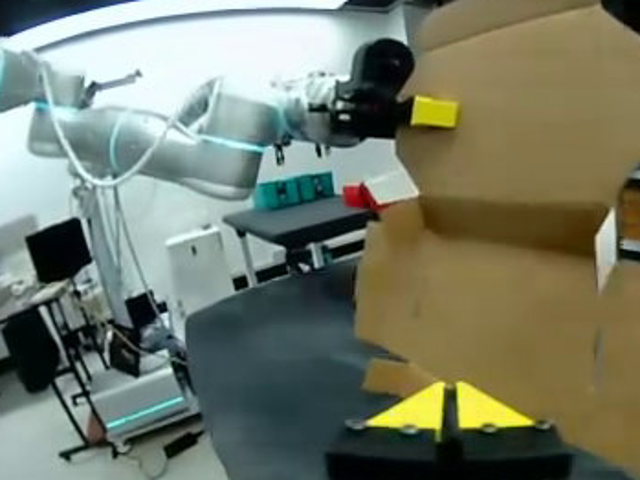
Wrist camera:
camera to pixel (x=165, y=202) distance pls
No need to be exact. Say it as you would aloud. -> Two hundred ninety-three centimetres.
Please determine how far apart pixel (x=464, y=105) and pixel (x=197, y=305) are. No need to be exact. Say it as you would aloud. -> Two hundred eighty-seven centimetres.
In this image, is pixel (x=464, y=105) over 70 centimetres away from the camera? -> Nope.
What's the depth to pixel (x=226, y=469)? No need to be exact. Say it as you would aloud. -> Thirty-two centimetres.
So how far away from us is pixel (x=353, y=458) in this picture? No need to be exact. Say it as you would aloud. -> Seven centimetres.
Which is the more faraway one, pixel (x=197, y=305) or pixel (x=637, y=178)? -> Pixel (x=197, y=305).
